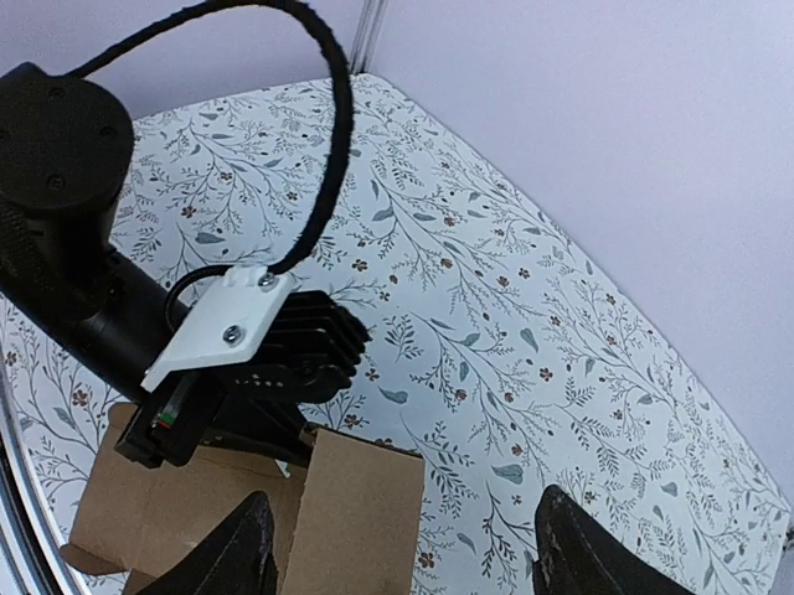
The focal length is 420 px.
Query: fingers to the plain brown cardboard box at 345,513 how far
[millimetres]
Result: 91mm
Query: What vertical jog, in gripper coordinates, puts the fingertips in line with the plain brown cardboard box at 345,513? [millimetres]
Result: down by 71mm
